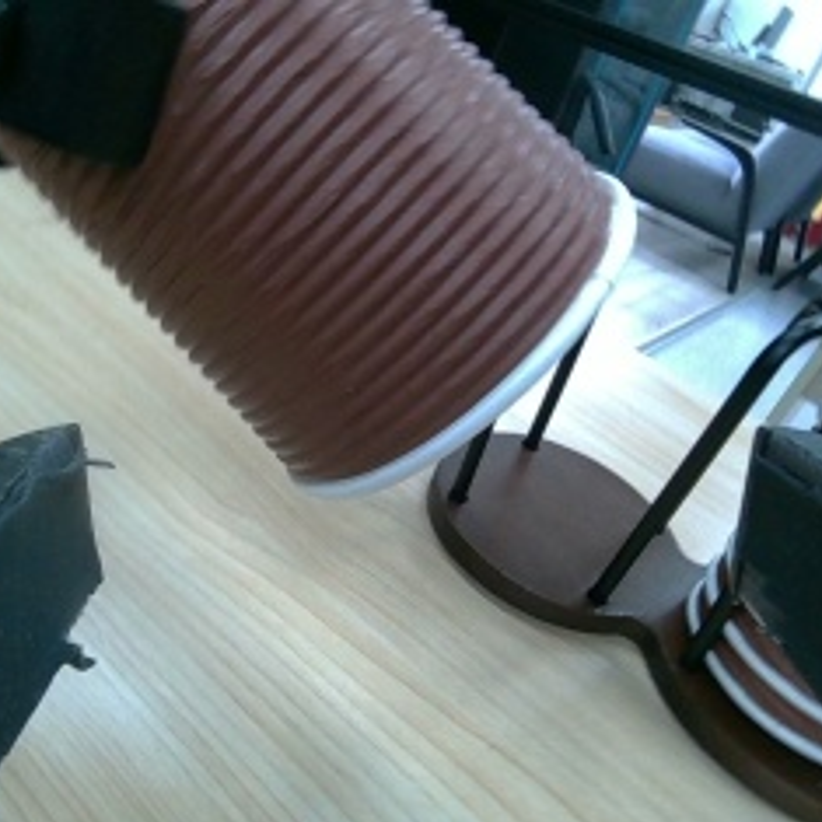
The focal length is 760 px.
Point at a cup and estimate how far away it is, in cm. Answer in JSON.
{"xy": [348, 225], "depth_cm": 11.2}
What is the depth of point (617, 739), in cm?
24.3
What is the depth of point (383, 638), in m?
0.251
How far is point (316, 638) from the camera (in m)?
0.243
